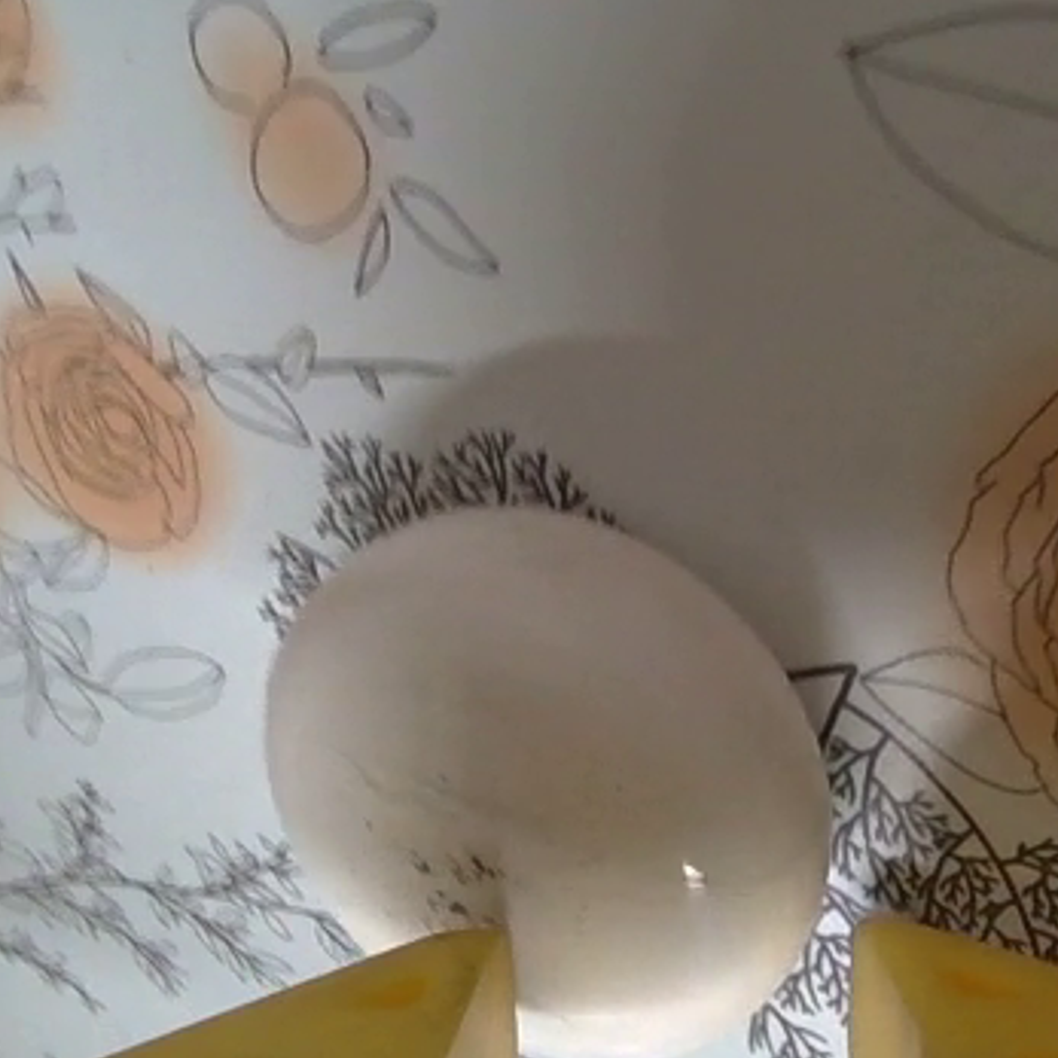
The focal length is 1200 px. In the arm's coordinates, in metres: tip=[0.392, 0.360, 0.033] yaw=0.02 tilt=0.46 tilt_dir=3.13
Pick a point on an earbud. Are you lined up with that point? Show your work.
Earbud: pixel (550, 772)
Where the gripper would land: (682, 980)
Offset right in the image ≈ -0.009 m
Offset up in the image ≈ 0.020 m
Image right, in the arm's axes = (cos(yaw), sin(yaw)) = (cos(0.02), sin(0.02)) = (1.000, 0.020)
Image up, in the arm's axes = (-sin(yaw), cos(yaw)) = (-0.020, 1.000)
Move = offset right * image right + offset up * image up = -0.009 * (1.000, 0.020) + 0.020 * (-0.020, 1.000) = (-0.009, 0.020) m
New position = tip + move = (0.392, 0.360) + (-0.009, 0.020) = (0.383, 0.380) m
Distance to move = sqrt((-0.009)^2 + 0.020^2) = 0.022 m
Lined up (within 0.02 m)? 0.022 >= 0.02, so no
